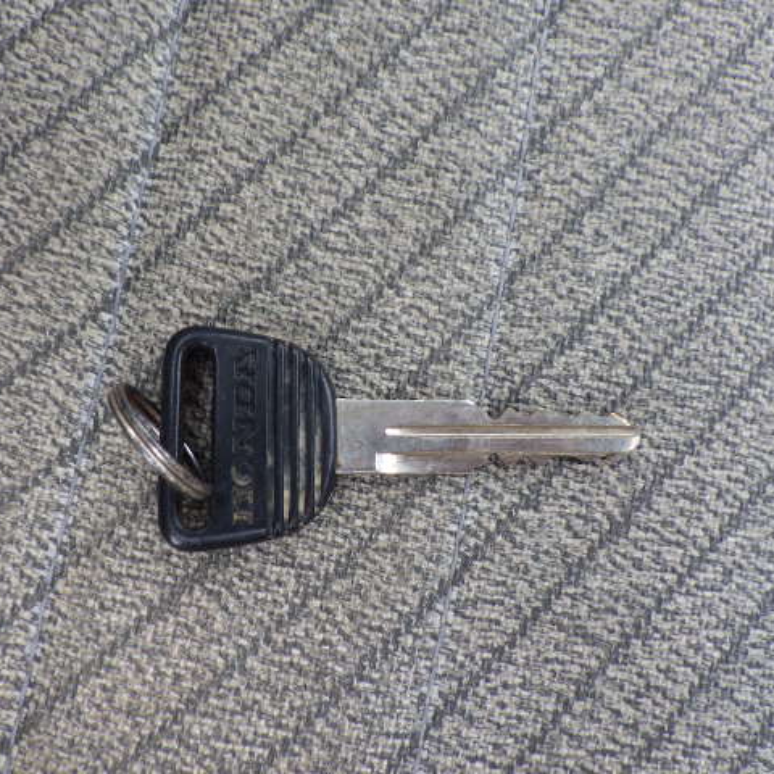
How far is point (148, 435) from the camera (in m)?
0.113
